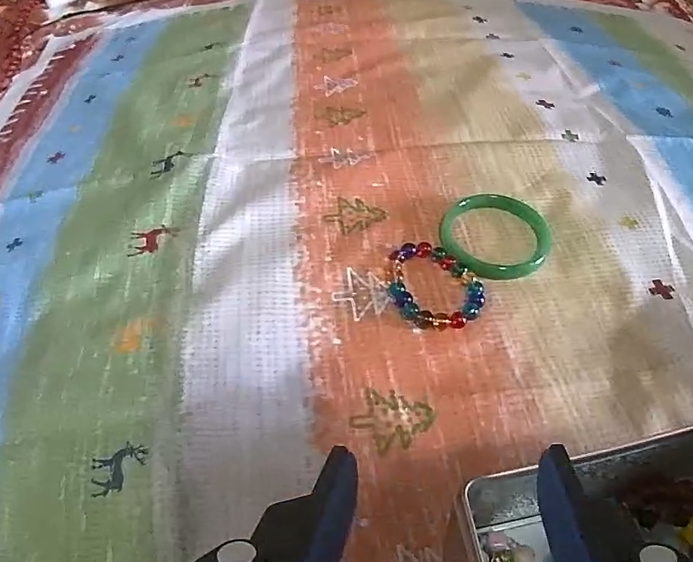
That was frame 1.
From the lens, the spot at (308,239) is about 32.6 centimeters away.
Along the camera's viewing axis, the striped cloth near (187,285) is 30.3 centimeters out.
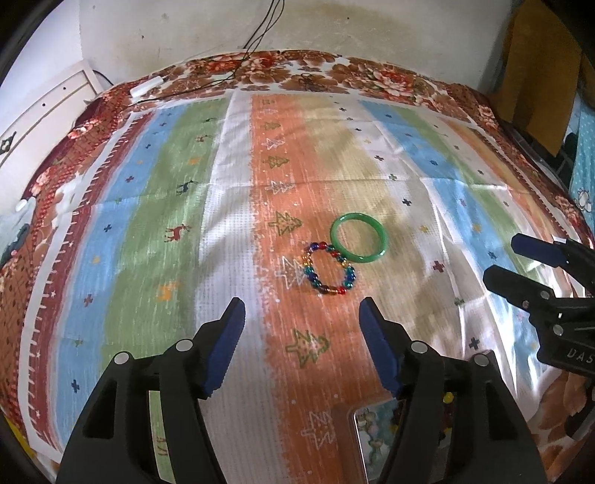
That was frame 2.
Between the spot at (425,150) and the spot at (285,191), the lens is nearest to the spot at (285,191).
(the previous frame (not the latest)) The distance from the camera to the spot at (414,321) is 27.9 centimeters.
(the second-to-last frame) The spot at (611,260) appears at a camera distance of 30.6 centimeters.
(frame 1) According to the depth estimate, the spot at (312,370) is 26.1 centimeters from the camera.
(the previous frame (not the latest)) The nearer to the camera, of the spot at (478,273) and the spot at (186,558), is the spot at (186,558).
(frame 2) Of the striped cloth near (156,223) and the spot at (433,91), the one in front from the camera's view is the striped cloth near (156,223).
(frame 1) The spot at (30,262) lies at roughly 33.1 centimeters from the camera.
